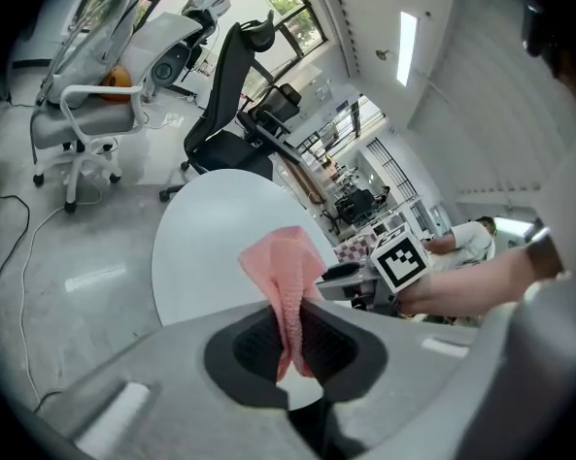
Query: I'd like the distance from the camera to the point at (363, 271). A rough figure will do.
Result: 0.2 meters.
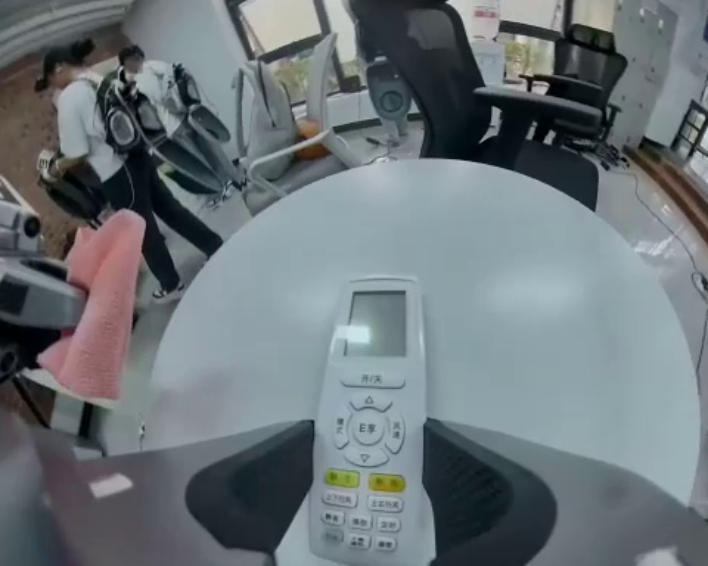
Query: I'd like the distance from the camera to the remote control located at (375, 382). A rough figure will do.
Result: 0.1 meters.
